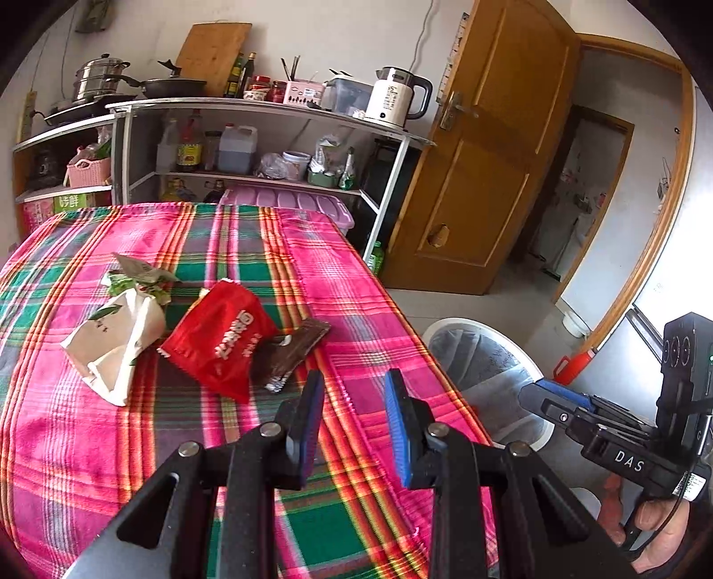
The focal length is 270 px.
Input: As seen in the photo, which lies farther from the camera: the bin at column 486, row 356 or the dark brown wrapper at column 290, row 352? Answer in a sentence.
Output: Of the two, the bin at column 486, row 356 and the dark brown wrapper at column 290, row 352, the farther is the bin.
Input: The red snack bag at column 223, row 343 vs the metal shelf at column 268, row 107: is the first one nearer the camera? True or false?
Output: True.
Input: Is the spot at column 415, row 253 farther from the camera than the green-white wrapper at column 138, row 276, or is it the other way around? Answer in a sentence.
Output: Comparing how far the spot at column 415, row 253 and the green-white wrapper at column 138, row 276 are from the camera, the farther is the spot at column 415, row 253.
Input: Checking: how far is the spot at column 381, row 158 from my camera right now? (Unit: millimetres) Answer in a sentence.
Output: In this image, the depth of the spot at column 381, row 158 is roughly 1186 millimetres.
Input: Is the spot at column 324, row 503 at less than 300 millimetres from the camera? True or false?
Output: True.
